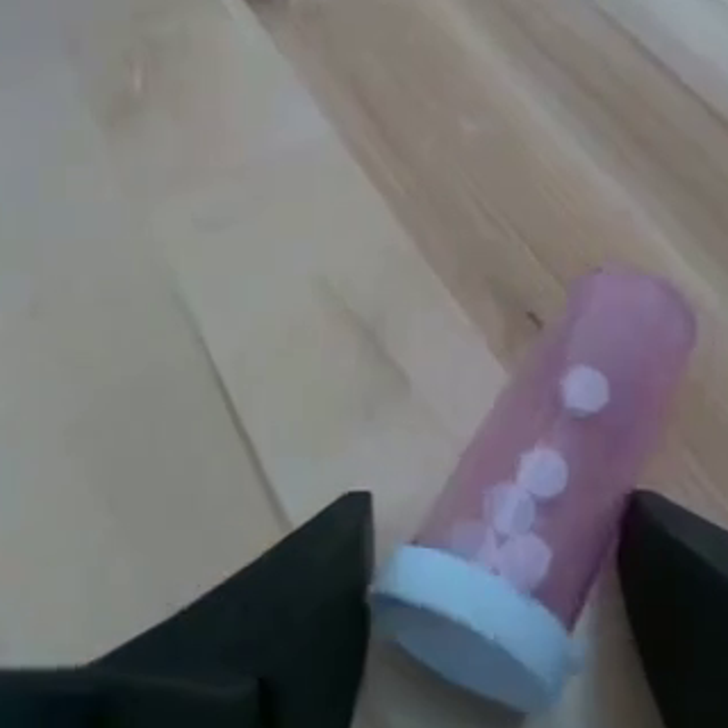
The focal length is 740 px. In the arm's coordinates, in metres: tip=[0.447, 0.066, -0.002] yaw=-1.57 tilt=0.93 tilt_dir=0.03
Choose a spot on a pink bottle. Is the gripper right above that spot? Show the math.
Pink bottle: at (478, 594)
Spot straight below the gripper: (501, 521)
Error right in the image: about -0.004 m
Error up in the image: about -0.018 m
Image right, in the arm's axes = (cos(yaw), sin(yaw)) = (cos(-1.57), sin(-1.57)) = (0.001, -1.000)
Image up, in the arm's axes = (-sin(yaw), cos(yaw)) = (1.000, 0.001)
Move = error right * image right + error up * image up = -0.004 * (0.001, -1.000) + (-0.018) * (1.000, 0.001) = (-0.018, 0.004) m
New position = tip + move = (0.447, 0.066) + (-0.018, 0.004) = (0.429, 0.070) m
Length of the move = sqrt((-0.018)^2 + 0.004^2) = 0.018 m
Lined up (within 0.02 m)? 0.018 < 0.02, so yes
